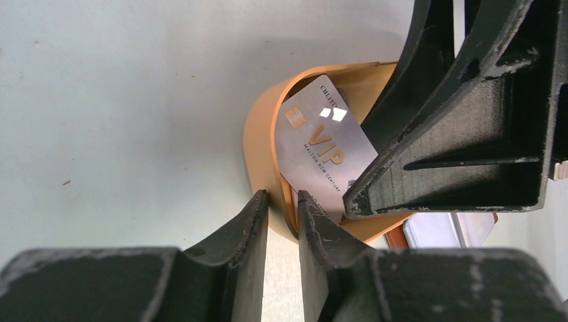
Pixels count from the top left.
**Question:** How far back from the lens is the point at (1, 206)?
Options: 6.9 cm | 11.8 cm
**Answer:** 11.8 cm

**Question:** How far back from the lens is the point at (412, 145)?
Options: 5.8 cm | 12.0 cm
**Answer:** 12.0 cm

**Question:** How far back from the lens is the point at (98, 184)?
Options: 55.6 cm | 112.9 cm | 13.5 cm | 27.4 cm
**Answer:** 13.5 cm

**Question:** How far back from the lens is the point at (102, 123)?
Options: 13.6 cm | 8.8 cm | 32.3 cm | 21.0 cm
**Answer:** 13.6 cm

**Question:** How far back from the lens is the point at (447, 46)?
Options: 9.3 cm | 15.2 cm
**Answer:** 15.2 cm

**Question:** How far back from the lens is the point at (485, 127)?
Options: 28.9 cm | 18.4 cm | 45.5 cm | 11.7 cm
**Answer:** 11.7 cm

